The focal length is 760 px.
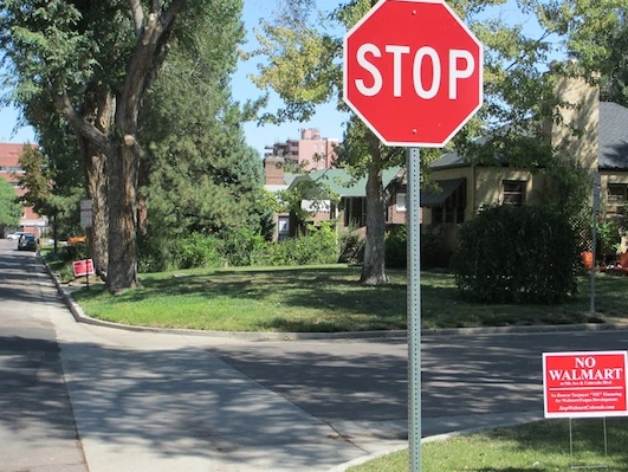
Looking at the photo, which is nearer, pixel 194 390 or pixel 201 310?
pixel 194 390

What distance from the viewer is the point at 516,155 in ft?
68.0

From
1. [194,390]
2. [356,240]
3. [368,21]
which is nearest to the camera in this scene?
[368,21]

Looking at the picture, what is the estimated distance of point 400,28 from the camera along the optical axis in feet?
11.8

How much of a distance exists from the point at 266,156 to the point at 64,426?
54212 millimetres

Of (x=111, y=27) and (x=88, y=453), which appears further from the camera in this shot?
(x=111, y=27)

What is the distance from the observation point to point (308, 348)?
13.6 metres

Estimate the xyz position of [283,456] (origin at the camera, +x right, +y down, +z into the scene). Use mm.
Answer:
(-279, 1998, 6873)

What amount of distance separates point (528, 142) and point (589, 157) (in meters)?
10.3

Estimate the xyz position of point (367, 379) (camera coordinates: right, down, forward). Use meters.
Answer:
(0.74, 1.98, 10.48)

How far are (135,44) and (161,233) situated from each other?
14.9 metres

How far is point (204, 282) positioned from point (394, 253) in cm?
968

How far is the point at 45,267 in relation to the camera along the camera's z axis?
46.8m

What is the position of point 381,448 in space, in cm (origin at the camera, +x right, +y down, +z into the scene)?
(63, 199, 707)

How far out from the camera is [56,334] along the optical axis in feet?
51.9

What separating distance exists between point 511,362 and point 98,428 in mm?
6546

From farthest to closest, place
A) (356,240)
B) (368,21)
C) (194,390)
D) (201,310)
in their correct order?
(356,240) > (201,310) > (194,390) > (368,21)

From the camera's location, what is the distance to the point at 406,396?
9.26 metres

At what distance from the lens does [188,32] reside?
24.1m

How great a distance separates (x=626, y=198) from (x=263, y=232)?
2190cm

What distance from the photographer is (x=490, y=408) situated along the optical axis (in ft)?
28.1

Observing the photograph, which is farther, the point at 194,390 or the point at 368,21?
the point at 194,390

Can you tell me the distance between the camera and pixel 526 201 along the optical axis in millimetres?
29777
